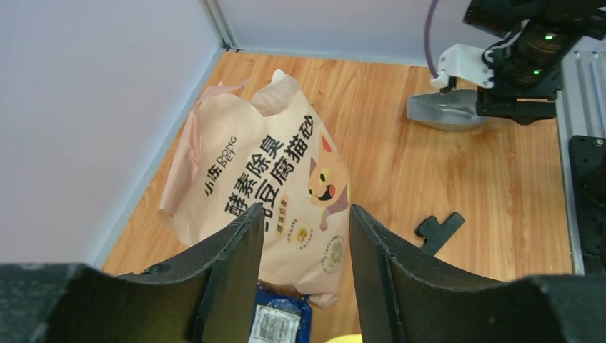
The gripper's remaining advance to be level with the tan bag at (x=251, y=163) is 0.138 m.
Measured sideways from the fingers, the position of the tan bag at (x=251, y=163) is 0.061 m left.
